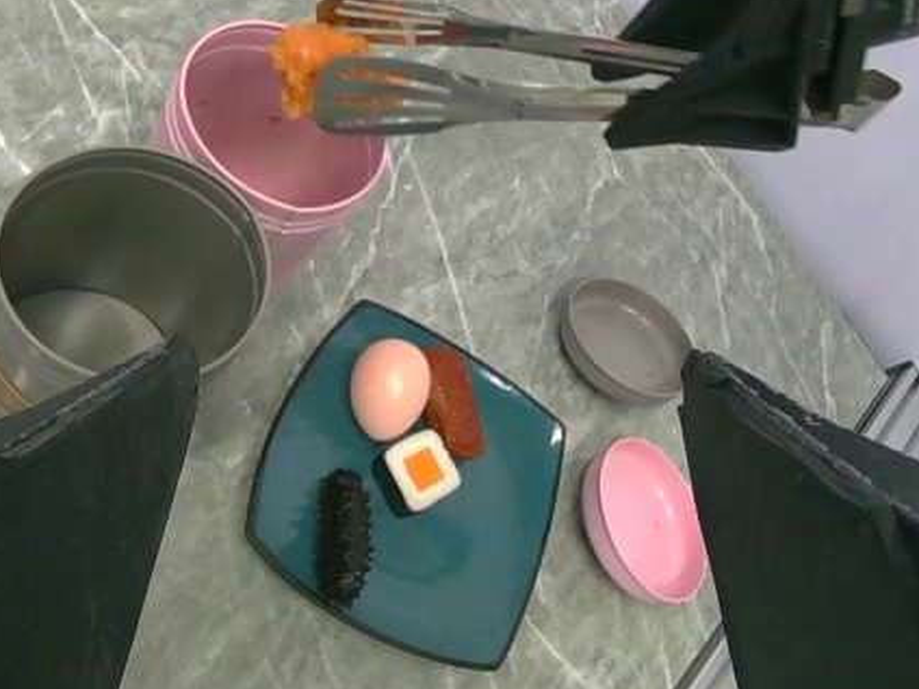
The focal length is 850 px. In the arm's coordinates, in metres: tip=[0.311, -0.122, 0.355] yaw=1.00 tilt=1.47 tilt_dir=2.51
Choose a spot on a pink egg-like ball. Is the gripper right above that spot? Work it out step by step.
Pink egg-like ball: pixel (393, 367)
Going straight down, the gripper lands at: (92, 634)
Error right in the picture: about 0.122 m
Error up in the picture: about 0.151 m
Picture right, in the arm's axes = (cos(yaw), sin(yaw)) = (cos(1.00), sin(1.00)) = (0.540, 0.841)
Picture up, in the arm's axes = (-sin(yaw), cos(yaw)) = (-0.841, 0.540)
Move = error right * picture right + error up * picture up = 0.122 * (0.540, 0.841) + 0.151 * (-0.841, 0.540) = (-0.061, 0.184) m
Target = tip + move = (0.311, -0.122) + (-0.061, 0.184) = (0.250, 0.062) m
Length of the move = sqrt((-0.061)^2 + 0.184^2) = 0.194 m
Lined up (within 0.02 m)? 0.194 >= 0.02, so no
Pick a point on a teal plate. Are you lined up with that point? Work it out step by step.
Teal plate: pixel (456, 564)
Going straight down, the gripper lands at: (92, 634)
Error right in the picture: about 0.189 m
Error up in the picture: about 0.055 m
Picture right, in the arm's axes = (cos(yaw), sin(yaw)) = (cos(1.00), sin(1.00)) = (0.540, 0.841)
Picture up, in the arm's axes = (-sin(yaw), cos(yaw)) = (-0.841, 0.540)
Move = error right * picture right + error up * picture up = 0.189 * (0.540, 0.841) + 0.055 * (-0.841, 0.540) = (0.056, 0.189) m
Target = tip + move = (0.311, -0.122) + (0.056, 0.189) = (0.367, 0.067) m
Length of the move = sqrt(0.056^2 + 0.189^2) = 0.197 m
Lined up (within 0.02 m)? 0.197 >= 0.02, so no
